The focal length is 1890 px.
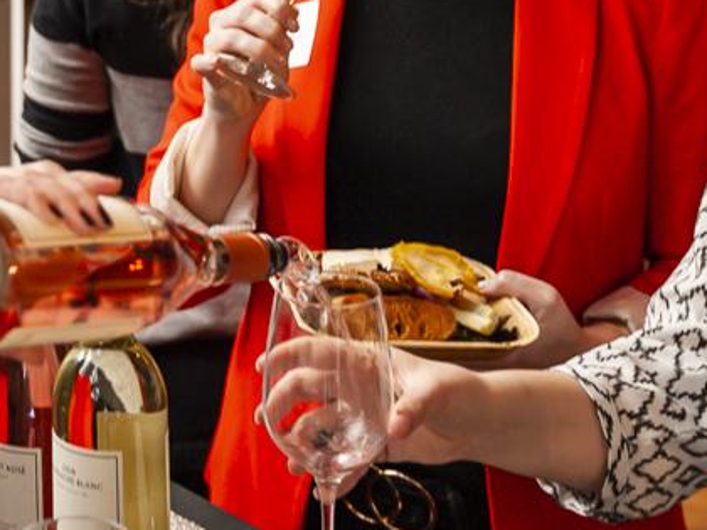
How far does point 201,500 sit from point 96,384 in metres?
0.40

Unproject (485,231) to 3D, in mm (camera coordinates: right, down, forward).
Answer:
(140, -36, 1996)

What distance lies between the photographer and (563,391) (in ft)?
5.25

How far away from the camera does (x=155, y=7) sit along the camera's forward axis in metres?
2.59

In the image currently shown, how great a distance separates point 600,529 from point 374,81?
0.52 meters

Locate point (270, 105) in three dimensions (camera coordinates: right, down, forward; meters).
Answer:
(-0.09, -0.17, 2.01)

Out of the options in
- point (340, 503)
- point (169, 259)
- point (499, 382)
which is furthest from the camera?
point (340, 503)

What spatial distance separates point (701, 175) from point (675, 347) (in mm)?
427

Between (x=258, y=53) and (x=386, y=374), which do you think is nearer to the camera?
(x=386, y=374)

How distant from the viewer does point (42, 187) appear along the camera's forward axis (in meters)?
1.14

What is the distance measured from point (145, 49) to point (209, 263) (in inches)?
57.3

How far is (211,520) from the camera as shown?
5.44ft

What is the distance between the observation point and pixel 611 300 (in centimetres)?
197

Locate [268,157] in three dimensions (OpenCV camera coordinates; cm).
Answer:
(-9, -12, 201)

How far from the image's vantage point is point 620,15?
1.99m

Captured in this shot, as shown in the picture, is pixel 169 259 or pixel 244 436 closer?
pixel 169 259

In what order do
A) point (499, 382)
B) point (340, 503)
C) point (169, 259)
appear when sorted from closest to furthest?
point (169, 259) → point (499, 382) → point (340, 503)

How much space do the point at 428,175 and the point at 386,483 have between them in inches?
13.0

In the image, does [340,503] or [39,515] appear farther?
[340,503]

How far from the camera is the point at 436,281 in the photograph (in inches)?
69.1

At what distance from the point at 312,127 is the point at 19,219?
2.93ft

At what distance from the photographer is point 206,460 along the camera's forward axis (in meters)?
2.54

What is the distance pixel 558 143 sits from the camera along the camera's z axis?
6.42 feet
